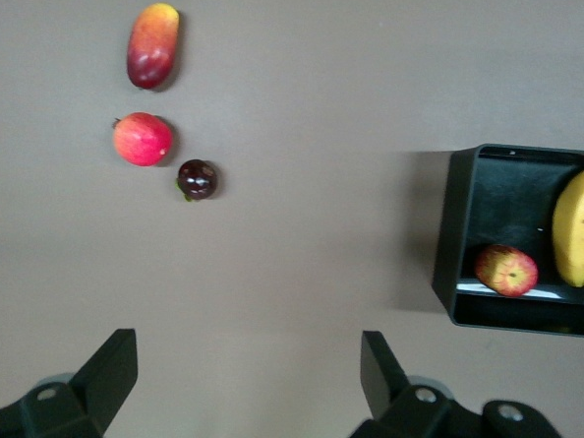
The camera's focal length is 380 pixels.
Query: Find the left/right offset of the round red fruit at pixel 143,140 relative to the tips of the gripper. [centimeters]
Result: About 17.3 cm to the left, I think.
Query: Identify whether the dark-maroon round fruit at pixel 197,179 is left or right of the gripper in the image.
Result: The dark-maroon round fruit at pixel 197,179? left.
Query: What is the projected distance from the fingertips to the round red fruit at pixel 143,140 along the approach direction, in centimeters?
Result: Approx. 38.4 cm.
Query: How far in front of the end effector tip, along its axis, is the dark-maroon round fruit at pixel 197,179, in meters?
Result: 0.394 m.
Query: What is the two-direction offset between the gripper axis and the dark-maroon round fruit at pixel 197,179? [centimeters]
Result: Move 9.9 cm to the left and 6.6 cm up.
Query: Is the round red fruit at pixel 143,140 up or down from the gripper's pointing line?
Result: In the tool frame, the vertical direction toward the round red fruit at pixel 143,140 is up.
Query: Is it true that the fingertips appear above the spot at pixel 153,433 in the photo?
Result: Yes.
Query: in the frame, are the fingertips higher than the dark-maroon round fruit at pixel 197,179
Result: No.
